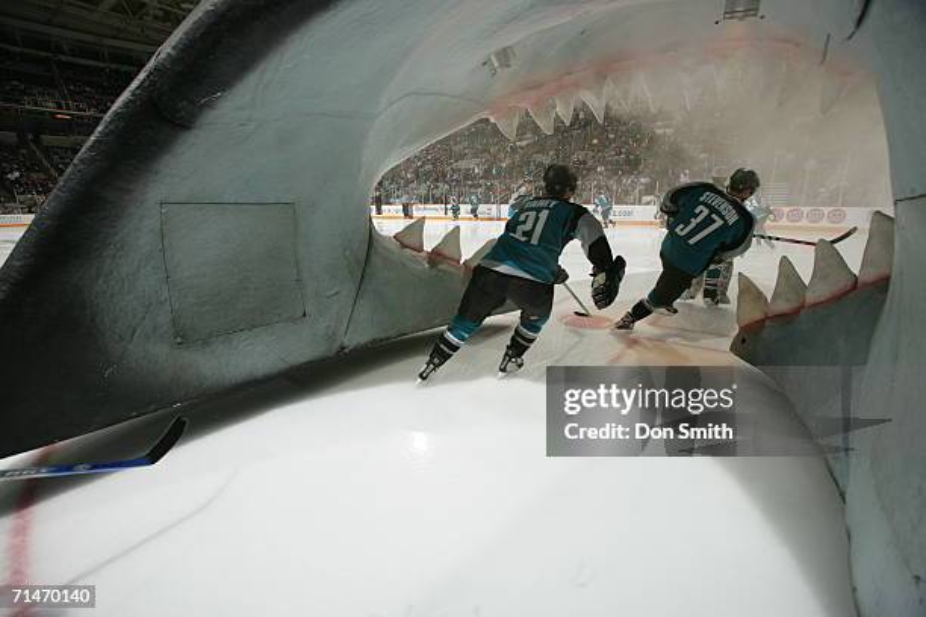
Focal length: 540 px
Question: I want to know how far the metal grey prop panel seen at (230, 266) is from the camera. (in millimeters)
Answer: 2964 mm

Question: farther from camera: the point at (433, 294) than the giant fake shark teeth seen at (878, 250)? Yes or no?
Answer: Yes

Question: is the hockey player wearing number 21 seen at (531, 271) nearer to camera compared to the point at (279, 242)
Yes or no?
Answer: No

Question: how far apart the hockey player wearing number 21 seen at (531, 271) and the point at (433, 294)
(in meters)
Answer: 0.894 m

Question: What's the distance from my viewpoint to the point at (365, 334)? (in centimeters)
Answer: 370.9 cm

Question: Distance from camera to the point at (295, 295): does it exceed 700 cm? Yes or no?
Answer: No

